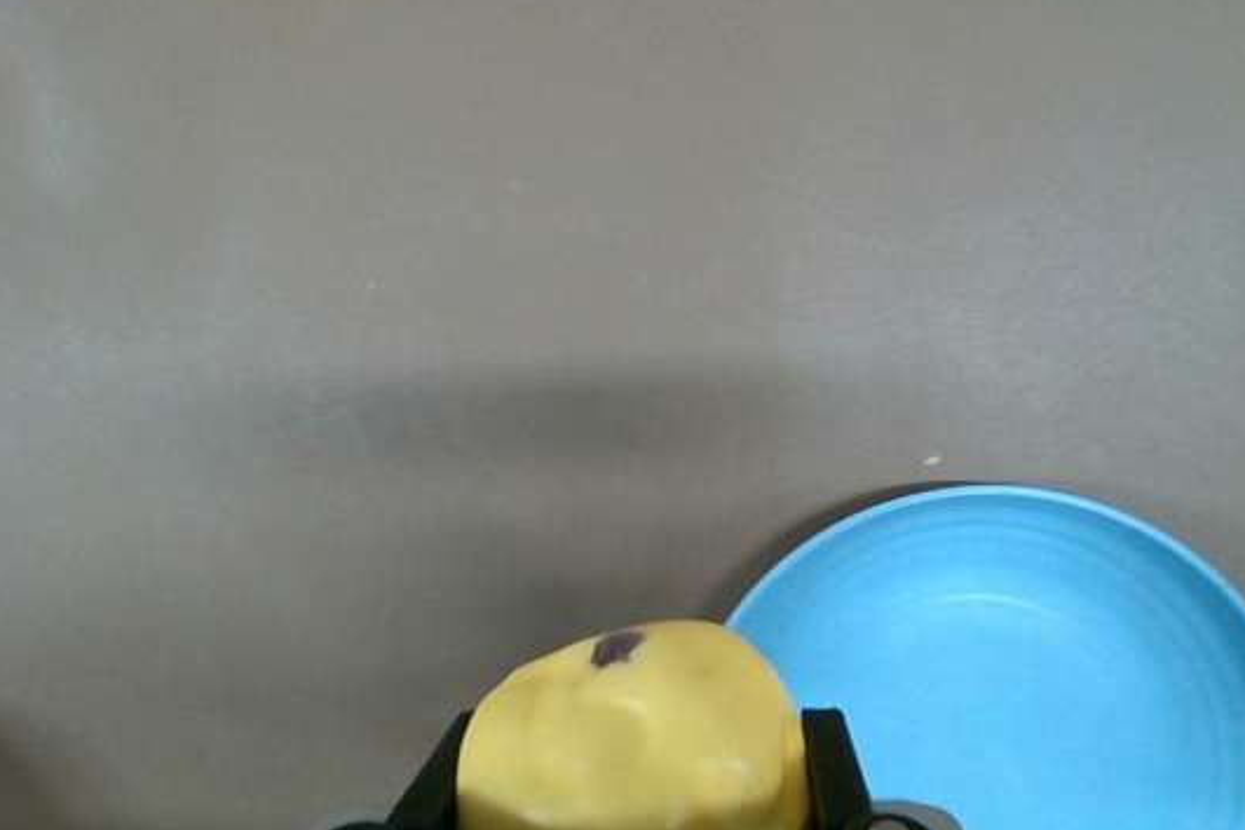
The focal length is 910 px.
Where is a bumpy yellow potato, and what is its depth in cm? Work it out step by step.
Location: (634, 772)
Endpoints: (458, 801), (807, 801)
Span in the image = 807 - 458 = 349 px
Real span: about 5.0 cm
Distance from the camera = focal length * real span / span in the image = 910 * 5.0 / 349 = 13.0 cm
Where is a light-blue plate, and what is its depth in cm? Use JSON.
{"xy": [1044, 671], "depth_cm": 30.1}
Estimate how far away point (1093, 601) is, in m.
0.298
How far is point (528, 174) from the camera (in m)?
0.320
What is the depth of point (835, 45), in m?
0.306
